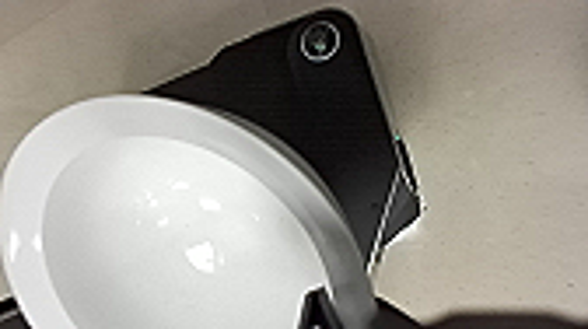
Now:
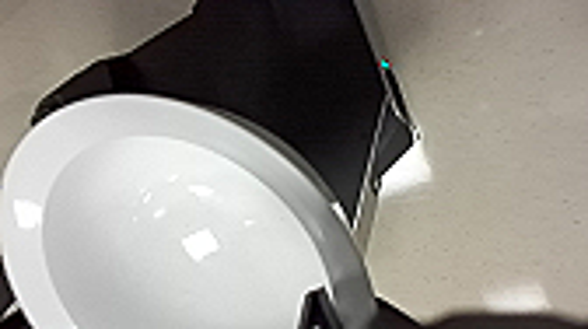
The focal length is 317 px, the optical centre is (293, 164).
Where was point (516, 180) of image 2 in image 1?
[511, 236]
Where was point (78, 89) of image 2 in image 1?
hidden
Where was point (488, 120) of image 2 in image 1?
[484, 176]
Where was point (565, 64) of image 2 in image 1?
[555, 128]
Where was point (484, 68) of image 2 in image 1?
[480, 126]
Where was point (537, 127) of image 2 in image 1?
[530, 186]
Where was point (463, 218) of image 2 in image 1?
[460, 272]
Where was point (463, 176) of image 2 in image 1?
[460, 230]
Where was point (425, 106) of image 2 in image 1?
[423, 159]
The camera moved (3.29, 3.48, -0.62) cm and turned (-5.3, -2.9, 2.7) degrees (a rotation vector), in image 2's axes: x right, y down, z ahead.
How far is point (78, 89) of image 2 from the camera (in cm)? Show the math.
Match in image 1: hidden, so can't triangulate
Depth ≈ 58.0 cm
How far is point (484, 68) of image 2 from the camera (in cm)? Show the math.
Match in image 1: (480, 126)
Lens distortion: small
With the camera's turn undone = (480, 126) rotated by (5.3, 2.9, -2.7) degrees = (503, 84)
Parallax in x = 503 - 484 = 19 px
Pixels from centre = 503 - 293 = 210 px
Depth = (focal length * move right - pixels from centre * move ahead) / parallax = (317 * 3.29 - 210 * (-0.62)) / 19 = (1042.93 - (-130.2)) / 19 = 1173.13 / 19 = 61.7 cm
